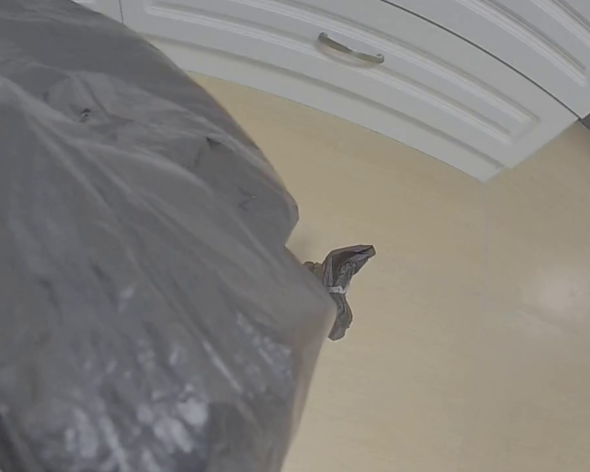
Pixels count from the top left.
Q1. Estimate the distance from the camera to pixel 285,82. Answer in centimetres. Say it as you would aloud.
A1. Sixty-two centimetres

Q2. From where this photo was taken, how far away is pixel 361,171? Answer in centimetres. Say it as you would aloud.
A2. Sixty-five centimetres

Q3. Give the 3D distance separating pixel 434,446 and pixel 320,162. Answer in centimetres. Say it as you would aloud.
A3. Fifty-two centimetres

Q4. Ranking pixel 354,341 and pixel 456,171 by distance from the camera, which comes out farther?
A4. Pixel 456,171

